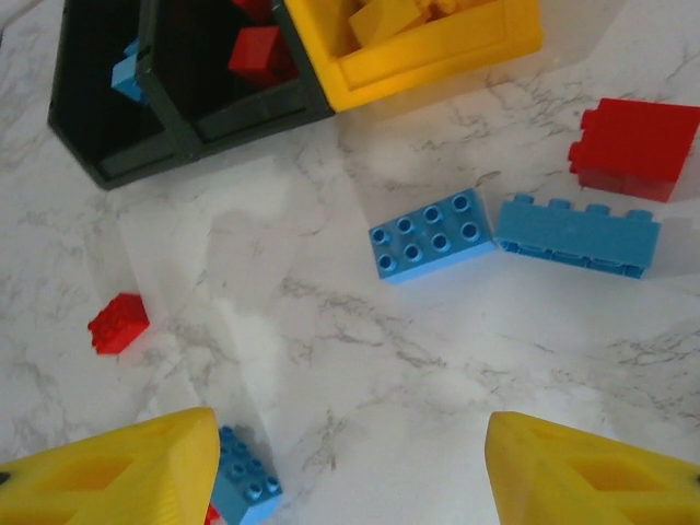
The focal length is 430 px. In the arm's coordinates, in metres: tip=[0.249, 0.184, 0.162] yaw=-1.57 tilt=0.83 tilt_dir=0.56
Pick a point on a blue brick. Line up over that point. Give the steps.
Blue brick: at (443, 234)
Spot straight below the gripper: (498, 400)
Error right in the image ≈ -0.016 m
Error up in the image ≈ 0.083 m
Image right, in the arm's axes = (cos(yaw), sin(yaw)) = (cos(-1.57), sin(-1.57)) = (0.001, -1.000)
Image up, in the arm's axes = (-sin(yaw), cos(yaw)) = (1.000, 0.001)
Move = error right × image right + error up × image up = -0.016 × (0.001, -1.000) + 0.083 × (1.000, 0.001) = (0.083, 0.016) m
Goal = tip + move = (0.249, 0.184) + (0.083, 0.016) = (0.332, 0.200) m
Length of the move = √(0.083² + 0.016²) = 0.085 m
Lined up before the move (within 0.02 m)? 0.085 ≥ 0.02, so no
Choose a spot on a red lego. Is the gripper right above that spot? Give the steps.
Red lego: at (632, 150)
Spot straight below the gripper: (498, 400)
Error right in the image ≈ 0.070 m
Error up in the image ≈ 0.105 m
Image right, in the arm's axes = (cos(yaw), sin(yaw)) = (cos(-1.57), sin(-1.57)) = (0.001, -1.000)
Image up, in the arm's axes = (-sin(yaw), cos(yaw)) = (1.000, 0.001)
Move = error right × image right + error up × image up = 0.070 × (0.001, -1.000) + 0.105 × (1.000, 0.001) = (0.105, -0.070) m
Goal = tip + move = (0.249, 0.184) + (0.105, -0.070) = (0.354, 0.114) m
Length of the move = √(0.105² + (-0.070)²) = 0.126 m
Lined up (within 0.02 m)? 0.126 ≥ 0.02, so no
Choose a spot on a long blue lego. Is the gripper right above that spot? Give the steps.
Long blue lego: at (592, 240)
Spot straight below the gripper: (498, 400)
Error right in the image ≈ 0.051 m
Error up in the image ≈ 0.068 m
Image right, in the arm's axes = (cos(yaw), sin(yaw)) = (cos(-1.57), sin(-1.57)) = (0.001, -1.000)
Image up, in the arm's axes = (-sin(yaw), cos(yaw)) = (1.000, 0.001)
Move = error right × image right + error up × image up = 0.051 × (0.001, -1.000) + 0.068 × (1.000, 0.001) = (0.068, -0.051) m
Goal = tip + move = (0.249, 0.184) + (0.068, -0.051) = (0.317, 0.133) m
Length of the move = √(0.068² + (-0.051)²) = 0.085 m
Lined up (within 0.02 m)? 0.085 ≥ 0.02, so no
